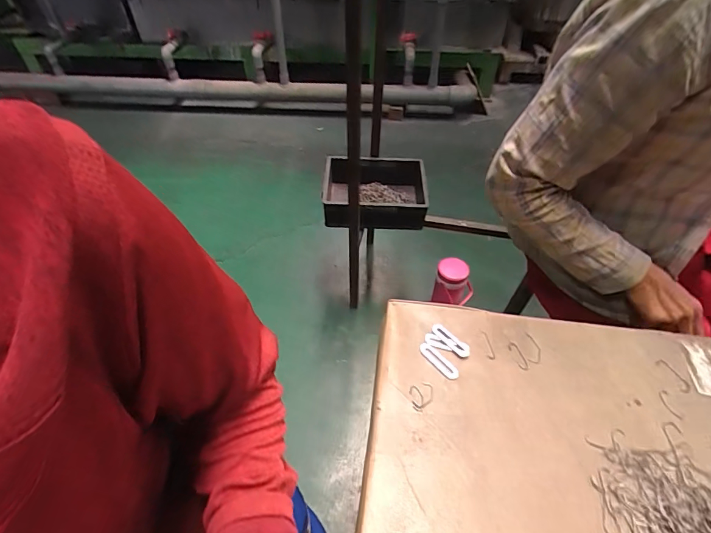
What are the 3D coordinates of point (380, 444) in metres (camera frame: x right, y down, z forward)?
(0.026, 0.186, 0.404)

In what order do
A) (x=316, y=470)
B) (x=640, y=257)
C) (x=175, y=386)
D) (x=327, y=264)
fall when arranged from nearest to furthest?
(x=175, y=386)
(x=640, y=257)
(x=316, y=470)
(x=327, y=264)

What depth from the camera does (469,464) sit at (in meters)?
0.394

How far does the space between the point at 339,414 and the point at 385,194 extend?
2.477 feet

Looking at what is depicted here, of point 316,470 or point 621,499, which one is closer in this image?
point 621,499

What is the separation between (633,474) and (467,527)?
180 mm

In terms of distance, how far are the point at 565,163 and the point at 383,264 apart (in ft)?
4.232

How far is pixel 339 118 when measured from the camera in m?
2.694

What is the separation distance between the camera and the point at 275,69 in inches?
99.93

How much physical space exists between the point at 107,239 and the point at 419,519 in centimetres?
36.3

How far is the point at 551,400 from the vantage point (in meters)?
0.442

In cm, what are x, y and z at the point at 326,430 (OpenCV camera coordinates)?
(-8.9, 50.7, 119.7)

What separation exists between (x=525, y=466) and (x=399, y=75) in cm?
268.6

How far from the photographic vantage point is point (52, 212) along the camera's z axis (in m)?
0.130

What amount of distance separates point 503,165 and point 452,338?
23.8cm

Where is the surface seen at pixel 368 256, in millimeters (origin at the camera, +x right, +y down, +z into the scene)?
(60, -46, 1769)

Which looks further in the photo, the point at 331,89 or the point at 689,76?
the point at 331,89

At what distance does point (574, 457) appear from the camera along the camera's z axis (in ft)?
1.308

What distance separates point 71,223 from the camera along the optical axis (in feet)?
0.440

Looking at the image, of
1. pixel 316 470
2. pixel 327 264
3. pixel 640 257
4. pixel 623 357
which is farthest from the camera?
pixel 327 264

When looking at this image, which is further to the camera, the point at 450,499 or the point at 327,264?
the point at 327,264

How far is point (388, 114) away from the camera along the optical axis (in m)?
2.766

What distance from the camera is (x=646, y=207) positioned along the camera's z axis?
1.836ft
